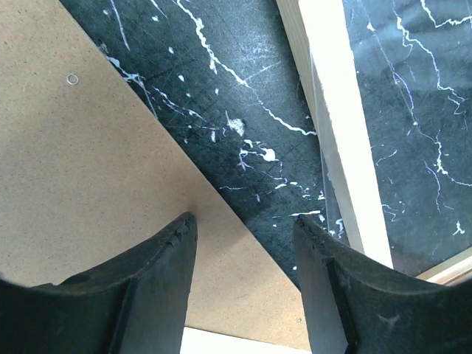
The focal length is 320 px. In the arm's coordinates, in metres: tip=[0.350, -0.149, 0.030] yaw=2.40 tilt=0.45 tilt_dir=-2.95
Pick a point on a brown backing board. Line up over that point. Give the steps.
Brown backing board: at (71, 177)
Where the gripper would land: (237, 204)
Gap right in the image ≈ -0.067 m
Gap up in the image ≈ 0.028 m
Image right, in the arm's axes = (cos(yaw), sin(yaw)) = (cos(2.40), sin(2.40)) = (-0.737, 0.675)
Image up, in the arm's axes = (-sin(yaw), cos(yaw)) = (-0.675, -0.737)
Move = gap right × image right + gap up × image up = -0.067 × (-0.737, 0.675) + 0.028 × (-0.675, -0.737) = (0.030, -0.066) m
New position = tip + move = (0.350, -0.149) + (0.030, -0.066) = (0.380, -0.215) m
Distance to move = √(0.030² + (-0.066)²) = 0.072 m
Lined up to begin with (within 0.02 m)? 0.072 ≥ 0.02, so no
